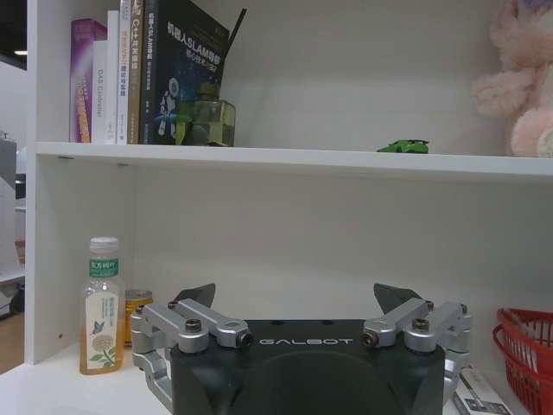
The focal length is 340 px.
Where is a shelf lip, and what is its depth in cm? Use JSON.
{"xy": [421, 166], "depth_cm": 38.3}
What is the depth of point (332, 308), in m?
0.652
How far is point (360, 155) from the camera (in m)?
0.397
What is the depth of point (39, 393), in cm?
45.7
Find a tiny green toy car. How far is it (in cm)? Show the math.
Pixel: (403, 146)
Endpoints: (384, 146), (428, 146)
Size in pixels = 428 - 384 = 44 px
Physical size ≈ 5.4 cm
Depth = focal length × physical size / size in pixels = 340 × 5.4 / 44 = 41.7 cm
